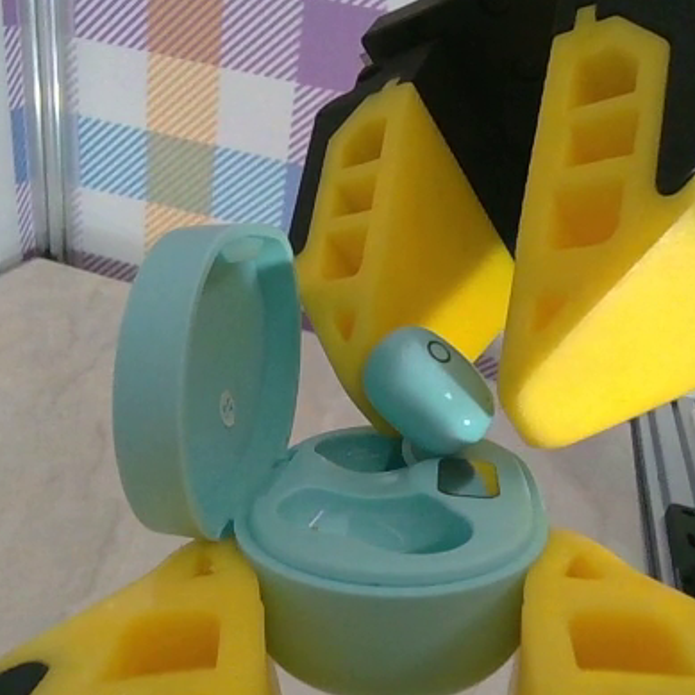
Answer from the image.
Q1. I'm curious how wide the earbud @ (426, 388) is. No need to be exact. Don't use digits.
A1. Two centimetres.

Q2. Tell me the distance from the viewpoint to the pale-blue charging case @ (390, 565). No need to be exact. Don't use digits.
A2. Seven centimetres.

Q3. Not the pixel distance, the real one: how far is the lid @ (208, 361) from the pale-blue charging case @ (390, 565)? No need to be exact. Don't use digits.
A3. Three centimetres.

